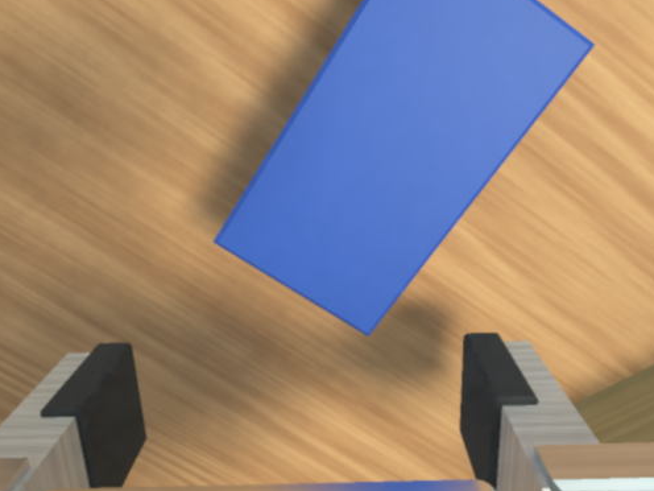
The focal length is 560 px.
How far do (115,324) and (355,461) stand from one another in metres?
0.075

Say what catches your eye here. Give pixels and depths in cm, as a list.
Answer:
- block (401, 128): 9.7 cm

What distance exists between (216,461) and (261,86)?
4.08 inches

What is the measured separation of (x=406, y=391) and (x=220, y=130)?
0.082 metres

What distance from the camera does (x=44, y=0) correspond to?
118 mm

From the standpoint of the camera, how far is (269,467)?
0.517 ft

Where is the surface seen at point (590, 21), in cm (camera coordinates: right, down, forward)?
(5.5, -4.6, 11.5)

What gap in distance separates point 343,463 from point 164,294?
6.9 centimetres

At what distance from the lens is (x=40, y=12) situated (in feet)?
0.391

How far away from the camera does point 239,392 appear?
0.149m

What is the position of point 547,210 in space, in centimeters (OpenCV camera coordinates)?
(5.1, -0.8, 12.9)

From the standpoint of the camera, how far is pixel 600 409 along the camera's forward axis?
0.456 ft

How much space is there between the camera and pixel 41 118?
0.416 ft

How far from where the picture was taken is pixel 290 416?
151 millimetres

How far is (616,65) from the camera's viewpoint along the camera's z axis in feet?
0.385
